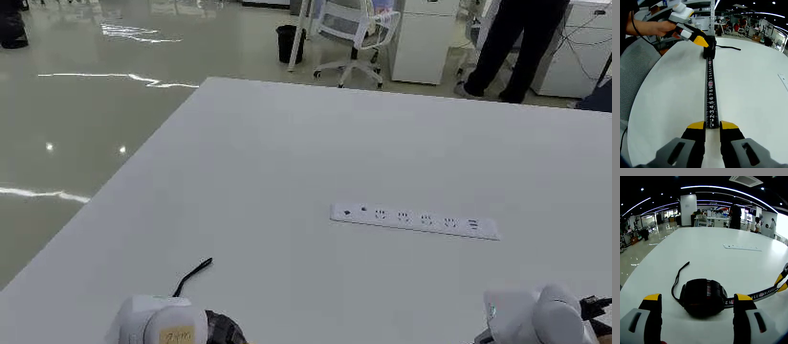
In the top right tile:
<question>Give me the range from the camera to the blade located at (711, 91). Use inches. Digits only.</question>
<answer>6.4</answer>
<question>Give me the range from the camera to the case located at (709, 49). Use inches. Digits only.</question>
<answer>9.7</answer>
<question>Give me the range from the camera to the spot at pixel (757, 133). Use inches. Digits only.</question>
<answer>3.7</answer>
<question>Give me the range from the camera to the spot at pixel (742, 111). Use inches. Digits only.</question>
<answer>5.3</answer>
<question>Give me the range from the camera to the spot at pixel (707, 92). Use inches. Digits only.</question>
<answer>6.4</answer>
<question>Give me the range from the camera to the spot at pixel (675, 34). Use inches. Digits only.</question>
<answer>8.8</answer>
